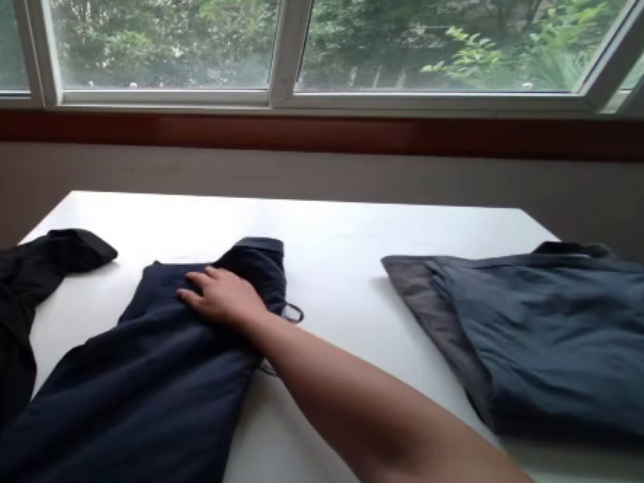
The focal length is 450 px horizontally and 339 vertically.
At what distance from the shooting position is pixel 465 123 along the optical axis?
152.4 cm

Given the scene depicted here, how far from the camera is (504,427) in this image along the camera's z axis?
0.521 meters

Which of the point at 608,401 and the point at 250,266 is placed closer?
the point at 608,401

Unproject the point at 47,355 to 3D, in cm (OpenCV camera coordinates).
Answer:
(-30.9, 18.2, 46.3)

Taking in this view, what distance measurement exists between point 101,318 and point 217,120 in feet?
3.637

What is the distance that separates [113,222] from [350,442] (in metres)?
0.638

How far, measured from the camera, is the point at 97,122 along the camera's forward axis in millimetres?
1399

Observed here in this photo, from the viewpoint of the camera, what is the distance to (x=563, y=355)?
2.023 feet

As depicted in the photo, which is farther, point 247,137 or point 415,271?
point 247,137

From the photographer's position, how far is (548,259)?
777 mm

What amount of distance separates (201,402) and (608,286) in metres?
0.550

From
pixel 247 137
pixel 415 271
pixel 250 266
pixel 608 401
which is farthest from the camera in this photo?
pixel 247 137

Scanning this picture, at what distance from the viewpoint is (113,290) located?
60.7 cm

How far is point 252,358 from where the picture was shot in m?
0.516

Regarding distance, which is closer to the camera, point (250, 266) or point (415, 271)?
point (250, 266)

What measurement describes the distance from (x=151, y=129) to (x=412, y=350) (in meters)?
1.241

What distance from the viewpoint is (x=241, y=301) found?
0.571 m

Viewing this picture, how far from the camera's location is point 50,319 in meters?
0.527

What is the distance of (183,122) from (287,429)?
4.265 ft

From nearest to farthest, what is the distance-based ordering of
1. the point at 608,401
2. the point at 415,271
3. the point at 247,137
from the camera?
the point at 608,401 < the point at 415,271 < the point at 247,137

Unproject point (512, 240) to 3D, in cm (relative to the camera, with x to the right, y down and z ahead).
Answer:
(29.2, 0.0, 97.6)

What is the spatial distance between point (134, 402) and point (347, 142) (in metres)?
1.382

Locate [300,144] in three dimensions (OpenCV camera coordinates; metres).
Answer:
(-0.077, -0.423, 1.603)
